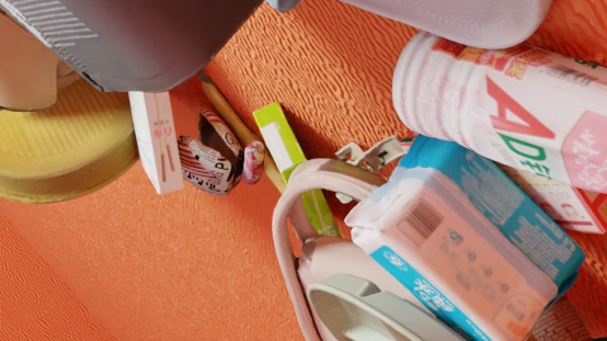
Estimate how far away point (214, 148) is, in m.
0.967
